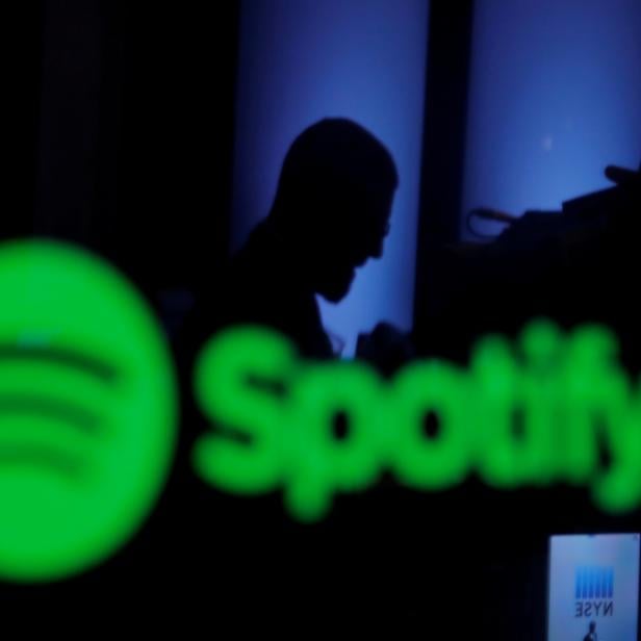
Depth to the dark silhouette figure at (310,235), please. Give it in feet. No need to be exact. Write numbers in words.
Six feet
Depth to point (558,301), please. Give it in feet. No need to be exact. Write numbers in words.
Six feet
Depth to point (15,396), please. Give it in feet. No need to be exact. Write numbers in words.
Six feet
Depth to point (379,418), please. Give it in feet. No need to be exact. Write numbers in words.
Six feet
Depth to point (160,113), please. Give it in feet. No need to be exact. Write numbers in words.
Six feet
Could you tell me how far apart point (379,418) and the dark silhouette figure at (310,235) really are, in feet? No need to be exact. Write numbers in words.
One foot
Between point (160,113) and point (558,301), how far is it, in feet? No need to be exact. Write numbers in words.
Two feet
